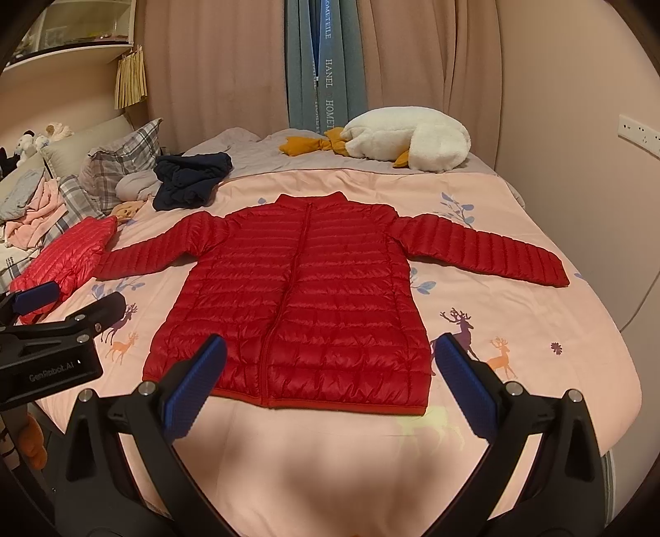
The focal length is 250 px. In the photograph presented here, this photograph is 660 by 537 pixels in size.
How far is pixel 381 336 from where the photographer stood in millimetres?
309

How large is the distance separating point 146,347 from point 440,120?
1.045 m

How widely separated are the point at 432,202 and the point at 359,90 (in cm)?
92.6

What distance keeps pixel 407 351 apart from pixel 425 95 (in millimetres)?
1441

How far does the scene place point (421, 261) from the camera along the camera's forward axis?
48.1cm

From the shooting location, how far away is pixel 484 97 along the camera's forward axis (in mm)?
1070

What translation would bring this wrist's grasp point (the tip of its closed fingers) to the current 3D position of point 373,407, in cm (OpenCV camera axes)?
(4.6, 12.3, 11.8)

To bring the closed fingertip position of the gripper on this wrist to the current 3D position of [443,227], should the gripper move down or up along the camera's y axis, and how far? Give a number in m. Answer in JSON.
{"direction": "up", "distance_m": 0.113}

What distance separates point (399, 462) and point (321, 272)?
31.5 centimetres

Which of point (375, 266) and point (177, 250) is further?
point (177, 250)

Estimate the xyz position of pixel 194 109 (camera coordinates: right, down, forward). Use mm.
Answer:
(-885, -994, 1257)

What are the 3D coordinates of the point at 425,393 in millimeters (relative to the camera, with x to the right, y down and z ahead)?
(108, 149, 247)

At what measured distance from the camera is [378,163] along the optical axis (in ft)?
2.794

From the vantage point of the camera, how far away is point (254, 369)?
10.55 inches

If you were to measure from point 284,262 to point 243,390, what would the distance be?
9.90 inches

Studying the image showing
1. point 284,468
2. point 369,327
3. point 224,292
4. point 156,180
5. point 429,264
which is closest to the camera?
point 284,468

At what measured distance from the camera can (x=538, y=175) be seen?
0.925 meters

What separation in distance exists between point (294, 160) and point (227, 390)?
821 millimetres

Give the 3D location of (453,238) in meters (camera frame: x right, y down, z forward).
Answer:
(0.261, -0.052, 0.494)

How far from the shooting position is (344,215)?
59.5 centimetres

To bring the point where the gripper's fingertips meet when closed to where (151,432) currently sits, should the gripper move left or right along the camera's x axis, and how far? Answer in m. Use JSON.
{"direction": "left", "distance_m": 0.050}

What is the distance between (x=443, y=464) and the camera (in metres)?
0.190

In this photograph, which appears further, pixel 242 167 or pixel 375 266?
pixel 242 167

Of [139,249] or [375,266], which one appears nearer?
[375,266]

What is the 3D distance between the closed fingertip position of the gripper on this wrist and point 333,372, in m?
0.166

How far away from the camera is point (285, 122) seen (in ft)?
4.366

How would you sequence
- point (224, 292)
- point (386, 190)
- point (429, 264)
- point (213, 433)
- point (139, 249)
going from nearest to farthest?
1. point (213, 433)
2. point (224, 292)
3. point (429, 264)
4. point (139, 249)
5. point (386, 190)
